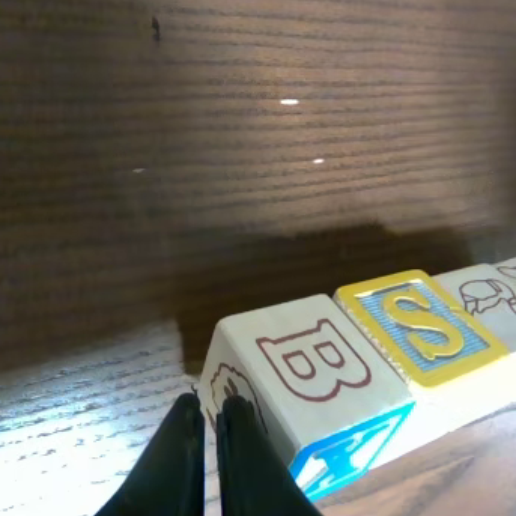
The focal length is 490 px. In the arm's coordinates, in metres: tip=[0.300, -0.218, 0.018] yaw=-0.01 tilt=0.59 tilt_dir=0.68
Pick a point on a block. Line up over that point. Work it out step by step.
Block: pixel (294, 360)
Spot straight below the gripper: (157, 376)
Error right in the image ≈ 0.016 m
Error up in the image ≈ 0.011 m
Image right, in the arm's axes = (cos(yaw), sin(yaw)) = (cos(-0.01), sin(-0.01)) = (1.000, -0.010)
Image up, in the arm's axes = (-sin(yaw), cos(yaw)) = (0.010, 1.000)
Move = error right × image right + error up × image up = 0.016 × (1.000, -0.010) + 0.011 × (0.010, 1.000) = (0.016, 0.011) m
New position = tip + move = (0.300, -0.218) + (0.016, 0.011) = (0.316, -0.207) m
Distance to move = √(0.016² + 0.011²) = 0.019 m
Lined up already (within 0.02 m)? 0.019 < 0.02, so yes
